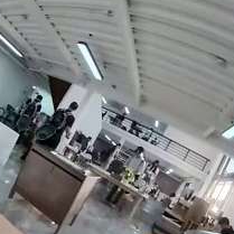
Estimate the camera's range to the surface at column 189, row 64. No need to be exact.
around 251 cm

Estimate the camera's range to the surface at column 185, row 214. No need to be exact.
around 375 cm

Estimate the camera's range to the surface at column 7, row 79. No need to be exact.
around 426 cm

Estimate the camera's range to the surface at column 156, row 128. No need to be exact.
around 436 cm

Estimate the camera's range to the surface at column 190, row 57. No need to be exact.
around 238 cm

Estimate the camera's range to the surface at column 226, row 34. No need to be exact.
around 172 cm

